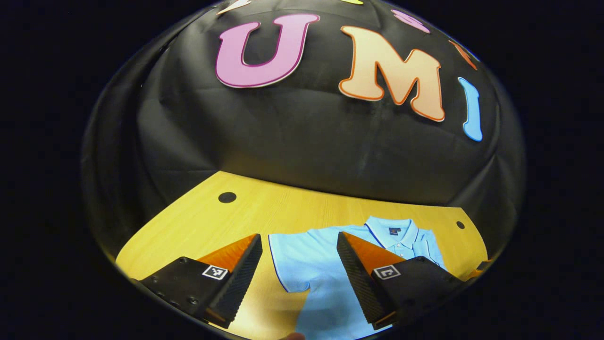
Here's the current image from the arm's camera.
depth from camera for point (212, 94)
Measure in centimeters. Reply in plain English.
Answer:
Point (212, 94) is at a depth of 34.3 cm.
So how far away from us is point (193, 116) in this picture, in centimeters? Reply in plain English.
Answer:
In camera coordinates, point (193, 116) has a depth of 37.9 cm.
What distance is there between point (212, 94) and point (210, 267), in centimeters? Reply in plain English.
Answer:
Measured point to point, point (212, 94) and point (210, 267) are 48.7 cm apart.
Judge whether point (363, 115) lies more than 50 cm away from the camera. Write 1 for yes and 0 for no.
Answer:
0
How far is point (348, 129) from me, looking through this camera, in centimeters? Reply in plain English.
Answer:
The z-distance from the camera to point (348, 129) is 34.6 cm.
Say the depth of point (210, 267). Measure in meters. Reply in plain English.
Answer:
From the lens, point (210, 267) is about 0.062 m away.
